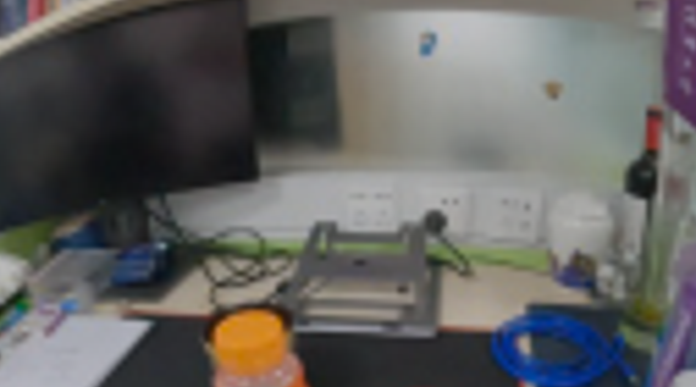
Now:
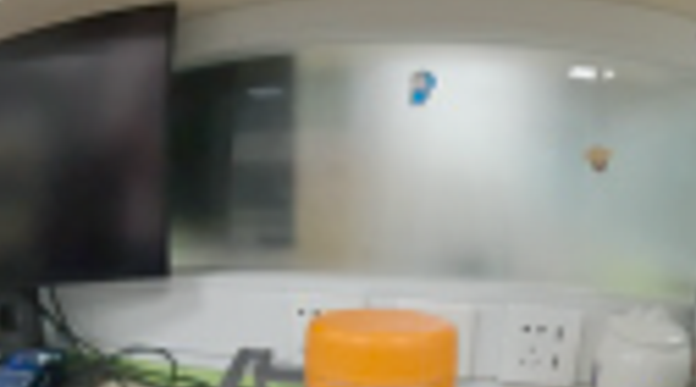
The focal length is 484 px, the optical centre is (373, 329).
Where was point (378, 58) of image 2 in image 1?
[396, 21]
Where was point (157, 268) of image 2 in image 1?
[247, 175]
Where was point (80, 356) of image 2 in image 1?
[185, 243]
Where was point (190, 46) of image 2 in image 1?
[255, 15]
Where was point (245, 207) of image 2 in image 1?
[303, 124]
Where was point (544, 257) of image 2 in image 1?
[516, 154]
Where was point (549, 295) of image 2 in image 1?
[520, 180]
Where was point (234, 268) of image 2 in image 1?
[302, 168]
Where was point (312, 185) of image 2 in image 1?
[354, 109]
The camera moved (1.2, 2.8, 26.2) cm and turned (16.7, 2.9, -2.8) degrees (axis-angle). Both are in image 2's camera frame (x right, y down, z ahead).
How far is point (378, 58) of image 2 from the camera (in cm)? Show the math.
Same point in image 1: (396, 21)
Lens distortion: too large to triangulate
Depth: about 45.9 cm
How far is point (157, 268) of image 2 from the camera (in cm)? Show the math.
Same point in image 1: (247, 175)
Lens distortion: too large to triangulate
Depth: about 49.1 cm
